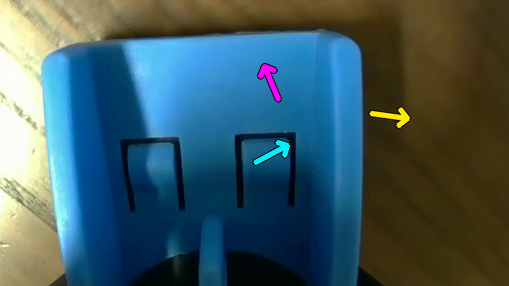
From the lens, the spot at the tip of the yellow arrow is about 9.2 centimetres away.
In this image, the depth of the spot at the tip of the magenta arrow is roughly 7.2 centimetres.
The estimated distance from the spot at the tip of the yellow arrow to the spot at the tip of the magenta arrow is 3.9 centimetres.
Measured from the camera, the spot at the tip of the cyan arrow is 7.6 centimetres away.
